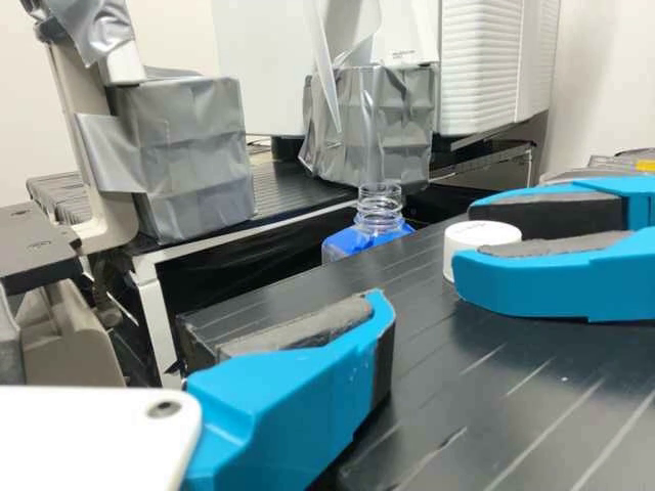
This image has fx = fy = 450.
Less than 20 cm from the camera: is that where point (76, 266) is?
No.

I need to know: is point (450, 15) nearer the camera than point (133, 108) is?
No.

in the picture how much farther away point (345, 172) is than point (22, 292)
20.8 cm.

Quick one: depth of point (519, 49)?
51.9 cm.

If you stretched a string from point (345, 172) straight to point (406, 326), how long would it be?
26.8 cm.

